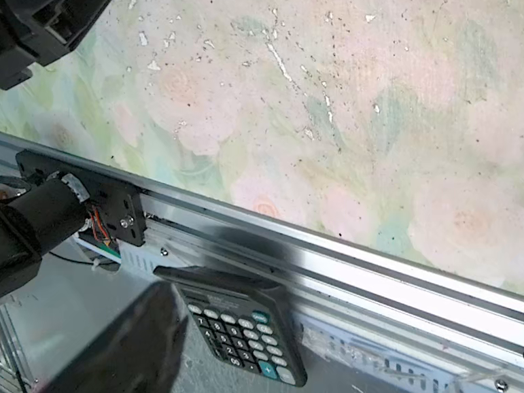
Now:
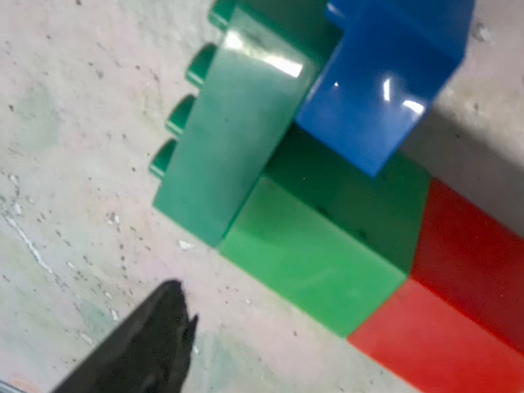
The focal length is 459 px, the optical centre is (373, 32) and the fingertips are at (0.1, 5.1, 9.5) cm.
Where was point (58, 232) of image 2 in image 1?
[297, 43]
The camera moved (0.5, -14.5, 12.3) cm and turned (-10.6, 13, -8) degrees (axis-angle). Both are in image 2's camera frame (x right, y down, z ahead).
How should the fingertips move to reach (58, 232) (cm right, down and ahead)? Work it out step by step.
Match in image 1: (297, 43)
Lens distortion: small
Corrected for the turn = (297, 43) rotated by (10.6, -13, 8) degrees = (187, -64)
Parallax in y = -64 - 232 = -296 px
Pixels from centre = -64 - 32 = -96 px
Depth = (focal length · move down - pixels from centre · move ahead) / parallax = (459 · (-14.5) - (-96) · 12.3) / (-296) = (-6655.5 - (-1180.8)) / (-296) = -5474.7 / (-296) = 18.5 cm
Right of the camera ≈ -12.7 cm
Down from the camera ≈ 7.5 cm
From the fingertips = (right, down, depth) - fingertips = (-12.7, 7.5, 18.5) - (0.1, 5.1, 9.5) = (-12.8, 2.4, 9.0) cm
Would the fingertips close on that exact spot? no
